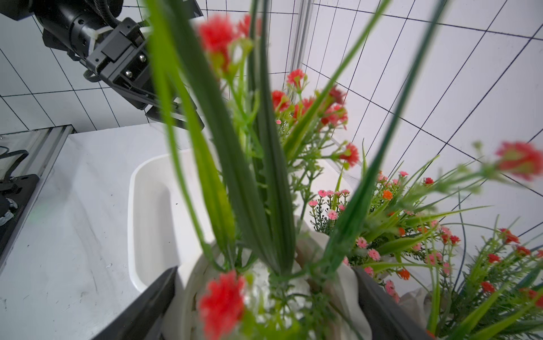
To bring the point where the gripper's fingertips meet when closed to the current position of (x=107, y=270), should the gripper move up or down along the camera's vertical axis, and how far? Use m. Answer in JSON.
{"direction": "down", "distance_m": 0.090}

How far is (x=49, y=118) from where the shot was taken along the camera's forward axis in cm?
51.2

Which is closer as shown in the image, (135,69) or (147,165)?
(135,69)

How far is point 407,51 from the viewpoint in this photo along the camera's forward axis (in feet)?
1.279

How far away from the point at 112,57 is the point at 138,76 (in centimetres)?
2.7

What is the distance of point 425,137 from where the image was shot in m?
0.390

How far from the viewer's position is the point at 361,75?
0.492 metres

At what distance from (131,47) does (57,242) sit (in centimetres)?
32.3

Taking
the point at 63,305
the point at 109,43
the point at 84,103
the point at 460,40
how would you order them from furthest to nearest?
the point at 84,103 > the point at 460,40 > the point at 63,305 > the point at 109,43

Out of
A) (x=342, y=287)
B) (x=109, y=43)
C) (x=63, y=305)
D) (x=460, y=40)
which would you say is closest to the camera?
(x=342, y=287)

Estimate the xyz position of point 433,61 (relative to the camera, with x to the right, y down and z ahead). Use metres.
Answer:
(0.319, -0.189, 0.355)

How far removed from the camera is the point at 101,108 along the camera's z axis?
548 mm

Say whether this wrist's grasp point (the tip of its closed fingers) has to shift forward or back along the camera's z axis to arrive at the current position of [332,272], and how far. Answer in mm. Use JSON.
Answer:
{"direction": "back", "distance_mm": 23}

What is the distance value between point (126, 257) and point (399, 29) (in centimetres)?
64.8

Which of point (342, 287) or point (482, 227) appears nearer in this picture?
point (342, 287)

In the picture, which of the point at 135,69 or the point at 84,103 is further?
the point at 84,103

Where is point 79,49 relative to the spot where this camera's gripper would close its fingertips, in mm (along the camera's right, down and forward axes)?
(-221, -185, 131)

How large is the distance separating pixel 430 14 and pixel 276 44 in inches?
16.54

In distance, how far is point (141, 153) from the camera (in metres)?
0.485

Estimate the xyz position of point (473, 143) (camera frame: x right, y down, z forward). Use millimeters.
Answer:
(363, -42, 327)

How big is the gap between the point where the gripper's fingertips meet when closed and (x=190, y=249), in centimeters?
26.3

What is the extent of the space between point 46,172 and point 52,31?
0.334m

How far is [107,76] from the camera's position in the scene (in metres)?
0.194

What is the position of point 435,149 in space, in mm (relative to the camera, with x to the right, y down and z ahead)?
(343, -38, 378)

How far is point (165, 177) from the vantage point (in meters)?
0.388

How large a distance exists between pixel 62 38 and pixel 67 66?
1.154ft

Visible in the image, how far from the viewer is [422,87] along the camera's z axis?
37.8cm
